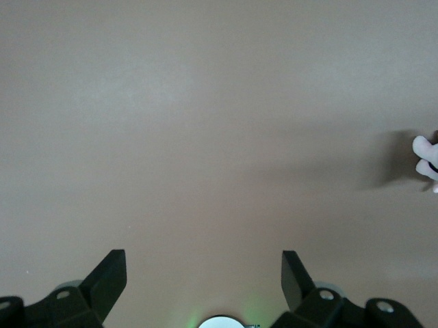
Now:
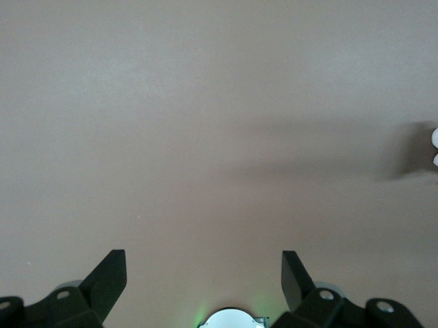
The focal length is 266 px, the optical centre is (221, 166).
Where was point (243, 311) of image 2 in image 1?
[234, 319]
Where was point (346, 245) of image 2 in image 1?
[333, 253]
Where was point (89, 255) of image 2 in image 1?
[85, 264]
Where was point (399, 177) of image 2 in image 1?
[382, 185]
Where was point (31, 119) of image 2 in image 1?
[29, 137]
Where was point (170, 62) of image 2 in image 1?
[156, 81]
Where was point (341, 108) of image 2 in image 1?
[321, 120]
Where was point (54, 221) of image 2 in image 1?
[52, 232]
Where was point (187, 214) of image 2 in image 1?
[177, 224]
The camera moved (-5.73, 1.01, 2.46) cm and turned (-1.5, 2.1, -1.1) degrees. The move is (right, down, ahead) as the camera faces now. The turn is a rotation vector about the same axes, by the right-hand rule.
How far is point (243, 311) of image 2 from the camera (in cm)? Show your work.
In image 1: (234, 319)
Lens distortion: small
With the camera's turn undone = (234, 319) rotated by (1.5, -2.1, 1.1) degrees = (221, 310)
Shift in x = 221 − 243 = -22 px
Pixels from centre = 221 − 221 = 0 px
Depth = (focal length × move right − pixels from centre × move ahead) ÷ shift = (266 × (-5.73) − 0 × 2.46) ÷ (-22) = (-1524.18 − 0) ÷ (-22) = -1524.18 ÷ (-22) = 69.3 cm
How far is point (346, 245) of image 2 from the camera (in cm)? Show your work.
In image 1: (333, 253)
Lens distortion: small
With the camera's turn undone = (333, 253) rotated by (1.5, -2.1, 1.1) degrees = (319, 246)
Shift in x = 319 − 346 = -27 px
Pixels from centre = 319 − 221 = 98 px
Depth = (focal length × move right − pixels from centre × move ahead) ÷ shift = (266 × (-5.73) − 98 × 2.46) ÷ (-27) = (-1524.18 − 241.08) ÷ (-27) = -1765.26 ÷ (-27) = 65.4 cm
